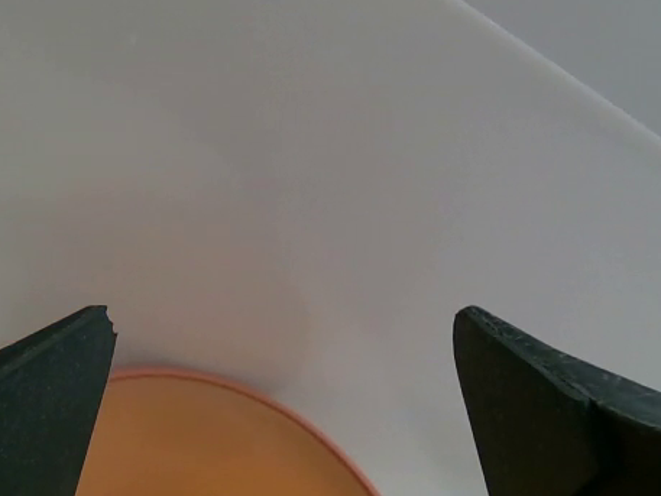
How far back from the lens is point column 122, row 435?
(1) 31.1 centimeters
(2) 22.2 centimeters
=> 1
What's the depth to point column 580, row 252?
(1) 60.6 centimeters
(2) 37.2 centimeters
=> 2
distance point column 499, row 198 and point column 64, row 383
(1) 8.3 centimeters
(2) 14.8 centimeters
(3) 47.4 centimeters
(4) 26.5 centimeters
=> 4
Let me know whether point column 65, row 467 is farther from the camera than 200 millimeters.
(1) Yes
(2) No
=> 2
